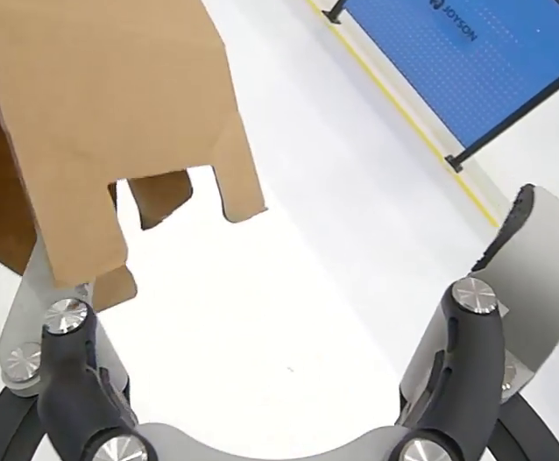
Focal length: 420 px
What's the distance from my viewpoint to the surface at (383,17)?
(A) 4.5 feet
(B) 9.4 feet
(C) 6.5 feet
B
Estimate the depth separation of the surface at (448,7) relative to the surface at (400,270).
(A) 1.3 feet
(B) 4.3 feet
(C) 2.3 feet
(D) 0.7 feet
C
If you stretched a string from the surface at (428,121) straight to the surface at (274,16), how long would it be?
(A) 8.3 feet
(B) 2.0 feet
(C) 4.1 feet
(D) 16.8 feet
C
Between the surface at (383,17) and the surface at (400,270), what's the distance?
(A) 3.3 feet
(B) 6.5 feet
B
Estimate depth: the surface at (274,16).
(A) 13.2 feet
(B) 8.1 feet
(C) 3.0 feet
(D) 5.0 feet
B
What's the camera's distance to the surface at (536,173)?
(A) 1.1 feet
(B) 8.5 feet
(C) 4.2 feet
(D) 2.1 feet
B
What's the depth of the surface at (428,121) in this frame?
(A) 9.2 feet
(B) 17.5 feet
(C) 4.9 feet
A
